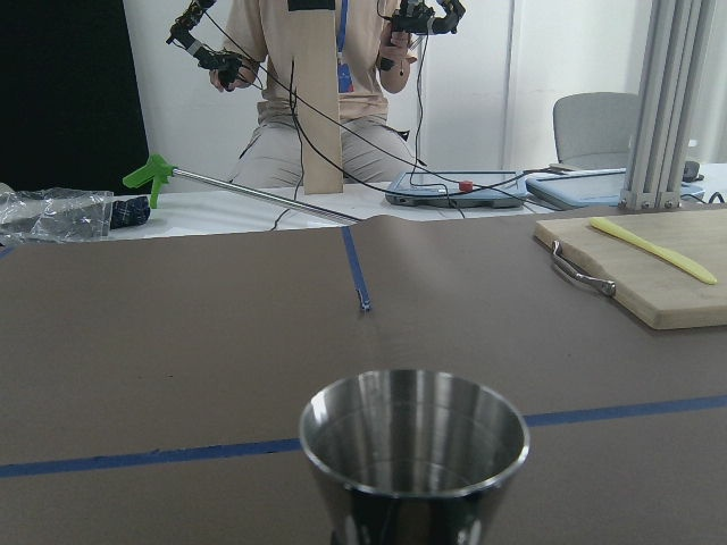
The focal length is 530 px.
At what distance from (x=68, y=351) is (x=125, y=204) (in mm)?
713

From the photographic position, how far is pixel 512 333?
40.5 cm

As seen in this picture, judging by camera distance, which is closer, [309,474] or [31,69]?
[309,474]

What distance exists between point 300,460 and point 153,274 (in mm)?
327

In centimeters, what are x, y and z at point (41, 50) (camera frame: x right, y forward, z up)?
(-129.2, 210.3, 90.2)

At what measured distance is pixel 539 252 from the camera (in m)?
0.560

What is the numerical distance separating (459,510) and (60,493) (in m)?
0.210

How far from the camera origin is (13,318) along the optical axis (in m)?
0.456

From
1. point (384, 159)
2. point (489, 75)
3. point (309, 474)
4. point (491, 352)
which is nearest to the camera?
point (309, 474)

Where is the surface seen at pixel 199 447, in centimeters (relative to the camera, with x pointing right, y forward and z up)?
(-9.3, 29.8, -9.7)

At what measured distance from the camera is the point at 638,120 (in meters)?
0.645

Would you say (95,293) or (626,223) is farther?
(626,223)

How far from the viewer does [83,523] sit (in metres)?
0.251

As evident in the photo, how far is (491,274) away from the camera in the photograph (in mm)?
510

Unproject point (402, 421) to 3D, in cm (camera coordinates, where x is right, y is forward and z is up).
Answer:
(1.7, 23.9, -6.6)

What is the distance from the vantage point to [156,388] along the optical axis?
0.352 meters

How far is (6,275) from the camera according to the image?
553 millimetres

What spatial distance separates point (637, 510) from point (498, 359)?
0.139 m

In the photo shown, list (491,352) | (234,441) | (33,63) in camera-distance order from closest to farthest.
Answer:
(234,441), (491,352), (33,63)

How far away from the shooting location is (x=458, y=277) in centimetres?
50.7

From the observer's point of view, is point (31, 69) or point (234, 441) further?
point (31, 69)

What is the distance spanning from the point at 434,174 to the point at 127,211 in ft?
2.245

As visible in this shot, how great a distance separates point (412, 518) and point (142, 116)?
8.016 feet
